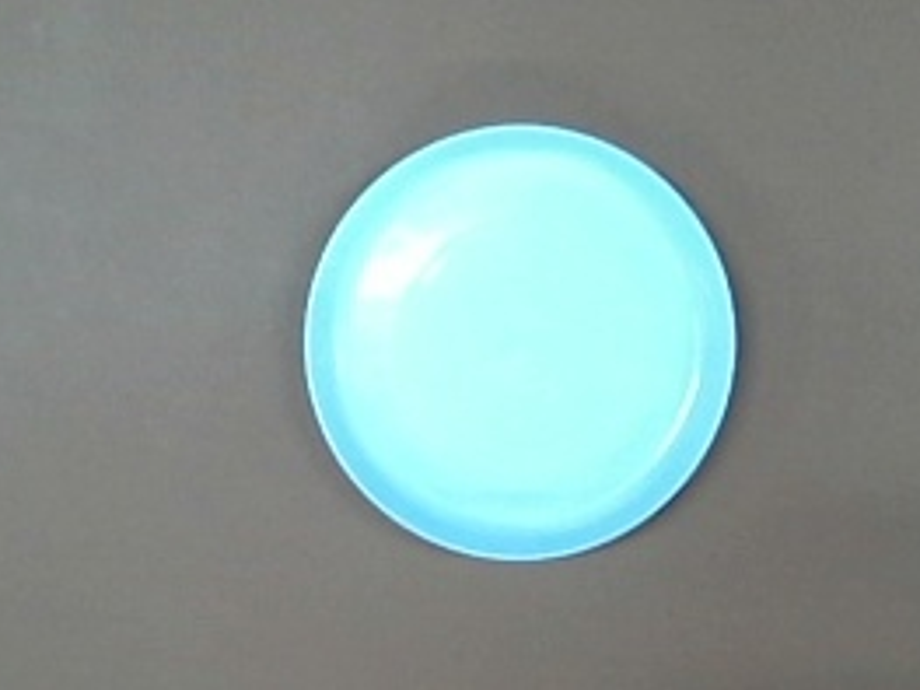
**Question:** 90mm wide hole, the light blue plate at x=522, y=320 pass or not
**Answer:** nope

